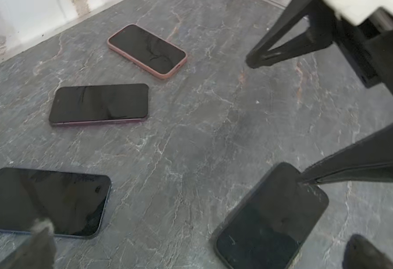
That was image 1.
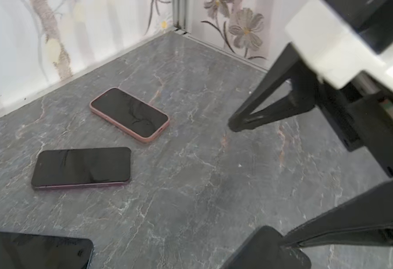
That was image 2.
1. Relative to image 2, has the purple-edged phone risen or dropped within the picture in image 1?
Risen.
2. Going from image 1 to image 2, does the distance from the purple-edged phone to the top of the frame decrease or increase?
Increase.
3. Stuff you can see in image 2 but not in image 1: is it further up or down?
Up.
